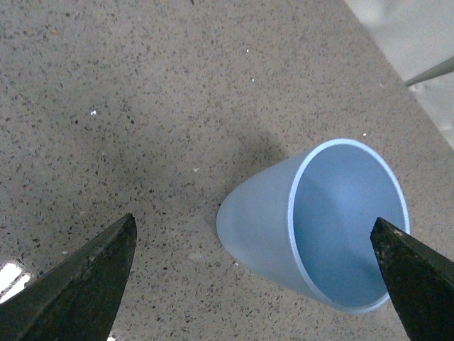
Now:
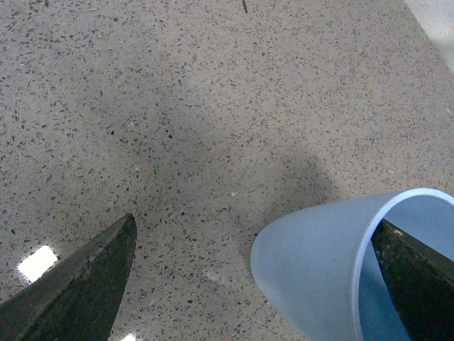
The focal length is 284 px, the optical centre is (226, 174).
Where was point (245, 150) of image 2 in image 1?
[203, 130]
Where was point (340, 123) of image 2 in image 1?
[287, 101]
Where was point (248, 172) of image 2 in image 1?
[208, 150]
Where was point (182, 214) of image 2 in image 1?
[150, 191]
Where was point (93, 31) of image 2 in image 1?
[46, 26]
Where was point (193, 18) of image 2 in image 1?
[143, 11]
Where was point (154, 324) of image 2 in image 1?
[134, 291]
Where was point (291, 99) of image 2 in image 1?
[241, 81]
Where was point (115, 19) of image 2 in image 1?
[67, 14]
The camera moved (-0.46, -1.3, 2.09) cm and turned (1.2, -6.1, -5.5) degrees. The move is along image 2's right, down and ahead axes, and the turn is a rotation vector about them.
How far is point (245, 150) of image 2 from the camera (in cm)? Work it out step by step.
In image 1: (203, 130)
Lens distortion: small
Without the rotation = (203, 130) rotated by (-1.2, 6.1, 5.5) degrees = (237, 136)
Disparity in y = 136 - 150 = -14 px
Pixels from centre = 136 - 174 = -38 px
Depth = (focal length * move down - pixels from centre * move ahead) / disparity = (284 * (-1.3) - (-38) * 2.09) / (-14) = (-369.2 - (-79.42)) / (-14) = -289.78 / (-14) = 20.7 cm
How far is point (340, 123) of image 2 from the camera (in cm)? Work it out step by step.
In image 1: (287, 101)
Lens distortion: small
Without the rotation = (287, 101) rotated by (-1.2, 6.1, 5.5) degrees = (326, 113)
Disparity in x = 326 - 340 = -14 px
Pixels from centre = 326 - 226 = 100 px
Depth = (focal length * move right - pixels from centre * move ahead) / disparity = (284 * (-0.46) - 100 * 2.09) / (-14) = (-130.64 - 209) / (-14) = -339.64 / (-14) = 24.3 cm
